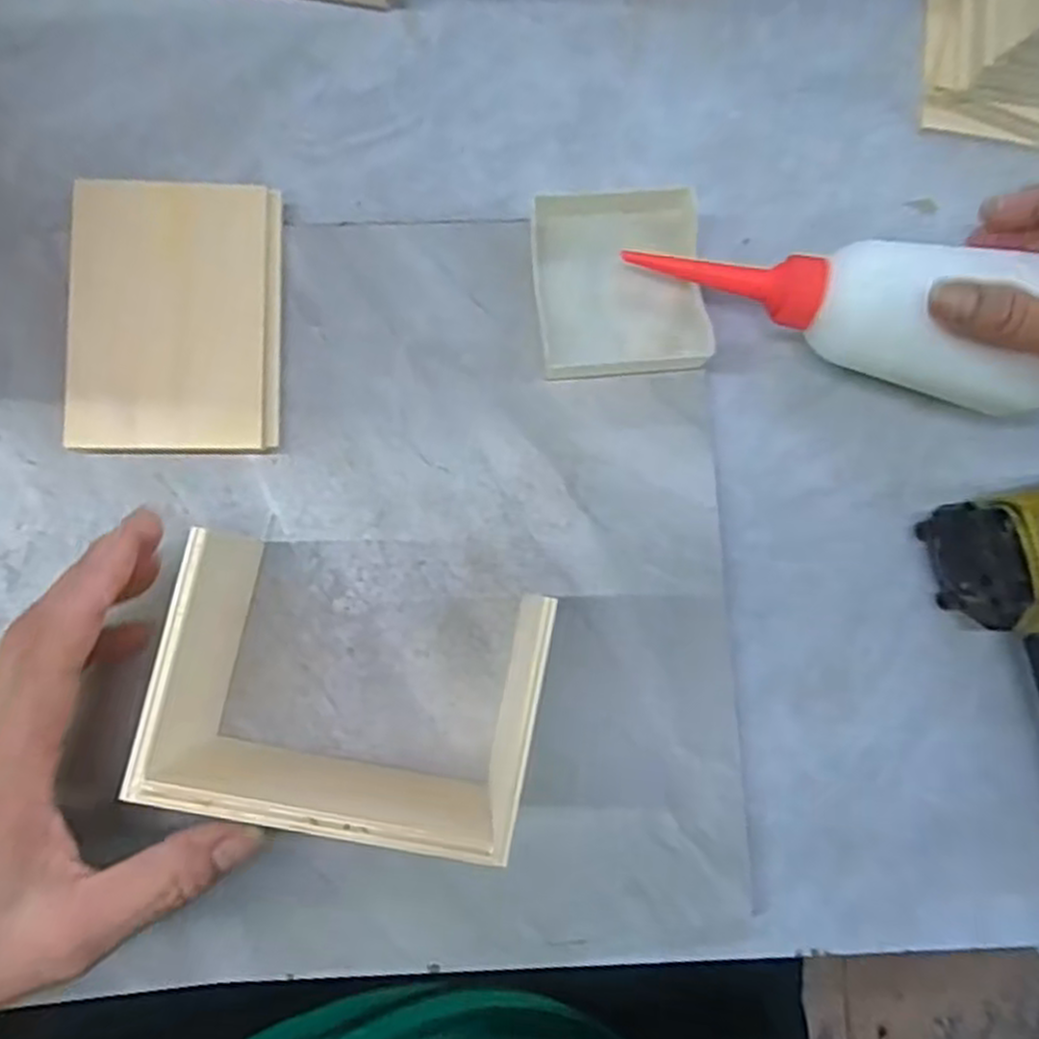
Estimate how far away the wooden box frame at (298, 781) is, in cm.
27.4
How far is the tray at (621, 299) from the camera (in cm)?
33.0
